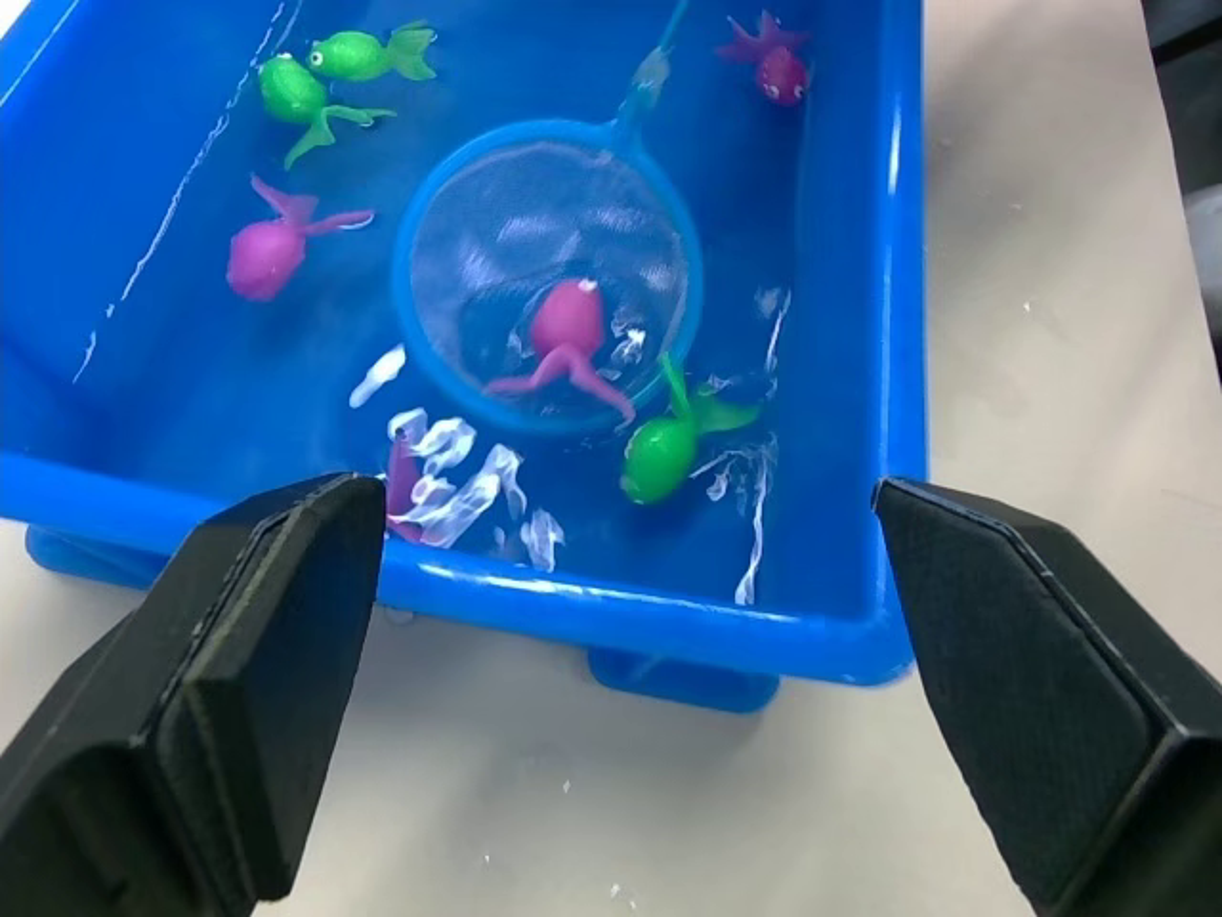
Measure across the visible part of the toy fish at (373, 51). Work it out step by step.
True size ≈ 3.4 cm
Endpoints: (309, 53), (424, 50)
Size in pixels = √((424 - 309)² + (53 - 50)²) = 115 px
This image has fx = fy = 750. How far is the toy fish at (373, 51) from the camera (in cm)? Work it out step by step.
Depth = focal length × true size / size in pixels = 750 × 3.4 / 115 = 22.2 cm
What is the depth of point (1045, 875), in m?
0.07
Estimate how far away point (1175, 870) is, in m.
0.06
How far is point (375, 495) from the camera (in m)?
0.09
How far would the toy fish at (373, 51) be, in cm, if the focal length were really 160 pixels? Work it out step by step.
Depth = focal length × true size / size in pixels = 160 × 3.4 / 115 = 4.7 cm
